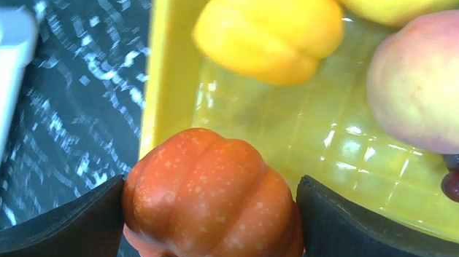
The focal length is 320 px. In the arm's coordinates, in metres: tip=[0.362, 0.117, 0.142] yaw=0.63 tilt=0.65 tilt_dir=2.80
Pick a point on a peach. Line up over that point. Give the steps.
Peach: at (446, 73)
Where the gripper would land: (199, 178)
Gap right in the picture ~ 0.098 m
Gap up in the picture ~ 0.048 m
Picture right, in the arm's axes = (cos(yaw), sin(yaw)) = (cos(0.63), sin(0.63)) = (0.808, 0.589)
Picture up, in the arm's axes = (-sin(yaw), cos(yaw)) = (-0.589, 0.808)
Move = gap right * picture right + gap up * picture up = 0.098 * (0.808, 0.589) + 0.048 * (-0.589, 0.808) = (0.051, 0.097) m
Goal = tip + move = (0.362, 0.117) + (0.051, 0.097) = (0.413, 0.214) m
Length of the move = sqrt(0.051**2 + 0.097**2) = 0.110 m
Already lined up (within 0.02 m)? 0.110 >= 0.02, so no
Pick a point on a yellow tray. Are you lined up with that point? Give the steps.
Yellow tray: at (307, 123)
Where the gripper would land: (199, 178)
Gap right in the picture ~ 0.033 m
Gap up in the picture ~ -0.003 m
Picture right, in the arm's axes = (cos(yaw), sin(yaw)) = (cos(0.63), sin(0.63)) = (0.808, 0.589)
Picture up, in the arm's axes = (-sin(yaw), cos(yaw)) = (-0.589, 0.808)
Move = gap right * picture right + gap up * picture up = 0.033 * (0.808, 0.589) + (-0.003) * (-0.589, 0.808) = (0.028, 0.017) m
Goal = tip + move = (0.362, 0.117) + (0.028, 0.017) = (0.390, 0.134) m
Length of the move = sqrt(0.028**2 + 0.017**2) = 0.033 m
Lined up (within 0.02 m)? 0.033 >= 0.02, so no
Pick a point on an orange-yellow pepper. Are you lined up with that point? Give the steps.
Orange-yellow pepper: at (268, 27)
Where the gripper would land: (199, 178)
Gap right in the picture ~ 0.016 m
Gap up in the picture ~ 0.068 m
Picture right, in the arm's axes = (cos(yaw), sin(yaw)) = (cos(0.63), sin(0.63)) = (0.808, 0.589)
Picture up, in the arm's axes = (-sin(yaw), cos(yaw)) = (-0.589, 0.808)
Move = gap right * picture right + gap up * picture up = 0.016 * (0.808, 0.589) + 0.068 * (-0.589, 0.808) = (-0.027, 0.064) m
Goal = tip + move = (0.362, 0.117) + (-0.027, 0.064) = (0.335, 0.181) m
Length of the move = sqrt((-0.027)**2 + 0.064**2) = 0.069 m
Lined up (within 0.02 m)? 0.069 >= 0.02, so no
